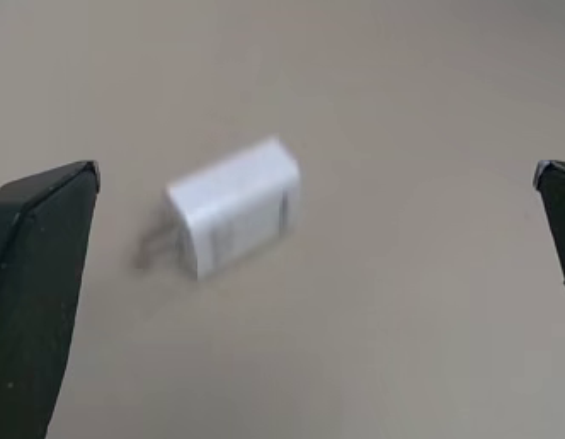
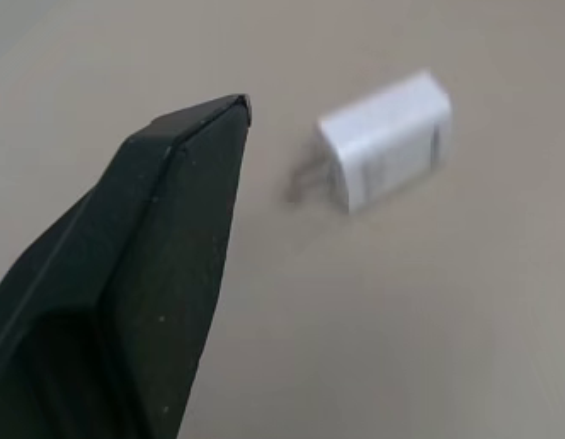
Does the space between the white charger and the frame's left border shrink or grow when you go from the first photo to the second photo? grow
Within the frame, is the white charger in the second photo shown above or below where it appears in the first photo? above
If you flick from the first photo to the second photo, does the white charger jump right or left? right
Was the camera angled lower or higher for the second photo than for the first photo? lower
